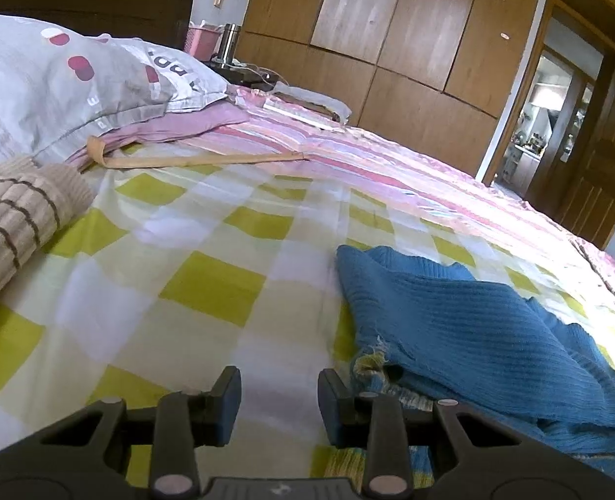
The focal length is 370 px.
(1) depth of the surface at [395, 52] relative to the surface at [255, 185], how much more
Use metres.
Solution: Approximately 1.53 metres.
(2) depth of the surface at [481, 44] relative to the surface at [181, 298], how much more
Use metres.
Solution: Approximately 1.63 metres.
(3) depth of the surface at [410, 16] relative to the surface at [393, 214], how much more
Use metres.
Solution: Approximately 1.34 metres.
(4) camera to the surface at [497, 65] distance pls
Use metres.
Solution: Roughly 1.89 metres from the viewpoint.
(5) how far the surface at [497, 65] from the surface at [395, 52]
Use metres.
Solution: I'd say 0.67 metres.
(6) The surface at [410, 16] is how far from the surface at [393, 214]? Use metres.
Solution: Somewhere around 2.00 metres.
